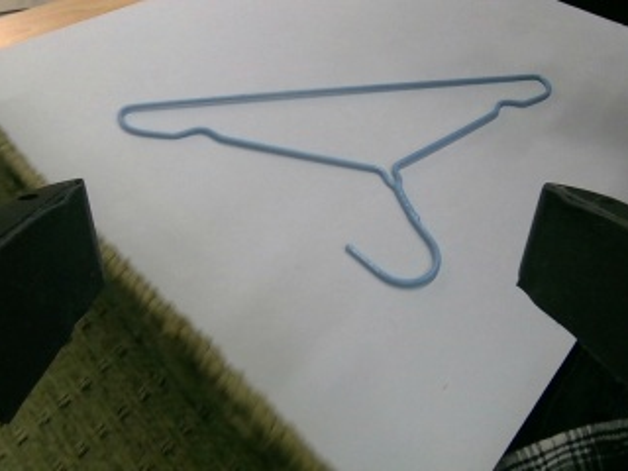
1. What is the distance between the spot at pixel (x=574, y=50) and the plaid sleeve @ (x=597, y=448), measured point to point?
15.8 inches
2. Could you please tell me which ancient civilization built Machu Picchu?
The Inca
3. Which sits further from the lens, the spot at pixel (x=299, y=67) or the spot at pixel (x=471, y=334)?
The spot at pixel (x=299, y=67)
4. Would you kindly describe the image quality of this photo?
Somewhat soft and grainy
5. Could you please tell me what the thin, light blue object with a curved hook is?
A clothes hanger
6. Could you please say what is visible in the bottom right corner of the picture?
It is a piece of black and white plaid fabric.
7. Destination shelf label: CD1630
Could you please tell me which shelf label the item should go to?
CD1630
